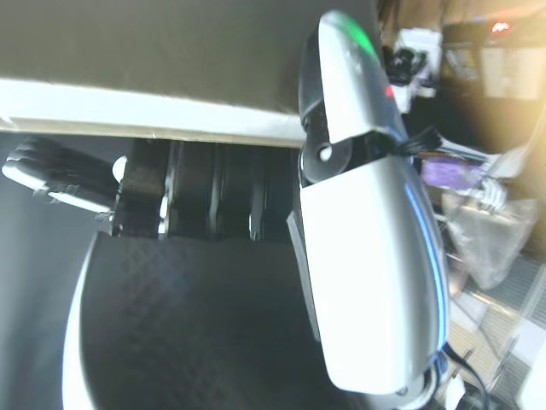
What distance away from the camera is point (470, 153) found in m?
0.775

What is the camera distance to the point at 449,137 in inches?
30.40
